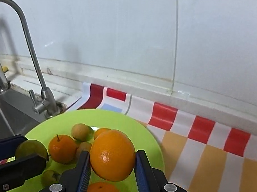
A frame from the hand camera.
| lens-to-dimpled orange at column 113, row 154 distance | 10.7 cm |
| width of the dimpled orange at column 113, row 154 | 3.1 cm |
